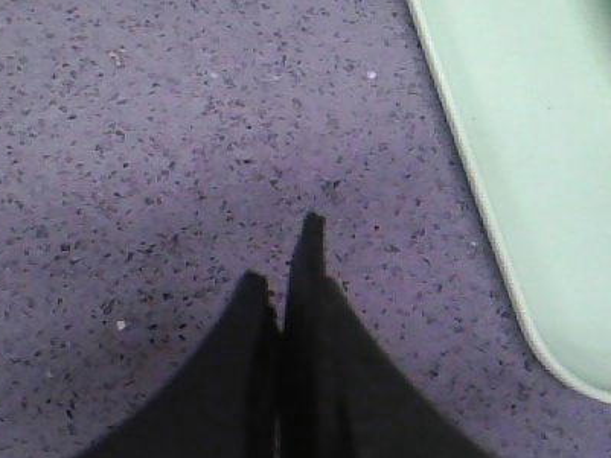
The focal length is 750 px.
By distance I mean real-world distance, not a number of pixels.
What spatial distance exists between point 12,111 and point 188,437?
0.22 m

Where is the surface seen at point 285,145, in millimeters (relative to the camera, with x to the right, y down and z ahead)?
(-7, -31, 271)

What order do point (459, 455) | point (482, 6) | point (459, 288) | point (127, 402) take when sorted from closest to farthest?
point (459, 455) → point (127, 402) → point (459, 288) → point (482, 6)

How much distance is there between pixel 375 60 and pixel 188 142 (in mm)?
79

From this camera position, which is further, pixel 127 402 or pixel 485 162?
pixel 485 162

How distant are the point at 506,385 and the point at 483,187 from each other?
0.219 feet

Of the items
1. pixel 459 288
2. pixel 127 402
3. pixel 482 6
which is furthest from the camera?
pixel 482 6

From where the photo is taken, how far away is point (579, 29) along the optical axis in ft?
0.97

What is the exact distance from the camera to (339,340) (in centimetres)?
9.7

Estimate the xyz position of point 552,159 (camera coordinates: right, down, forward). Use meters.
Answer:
(0.092, -0.026, 0.279)

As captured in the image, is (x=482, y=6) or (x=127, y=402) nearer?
(x=127, y=402)

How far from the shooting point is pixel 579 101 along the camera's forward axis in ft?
0.94

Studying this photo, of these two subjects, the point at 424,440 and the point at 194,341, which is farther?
the point at 194,341

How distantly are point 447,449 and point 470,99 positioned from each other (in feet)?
0.73

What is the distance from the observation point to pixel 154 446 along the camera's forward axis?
0.07m

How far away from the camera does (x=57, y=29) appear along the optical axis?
27.3 centimetres

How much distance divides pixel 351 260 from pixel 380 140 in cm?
4.7

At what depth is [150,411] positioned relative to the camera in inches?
3.15

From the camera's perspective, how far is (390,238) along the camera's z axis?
0.27 m

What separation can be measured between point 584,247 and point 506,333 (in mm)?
43

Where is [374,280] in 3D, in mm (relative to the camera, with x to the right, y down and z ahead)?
(24, 18, 262)

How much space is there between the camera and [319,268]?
0.12 metres

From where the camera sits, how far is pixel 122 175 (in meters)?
0.26
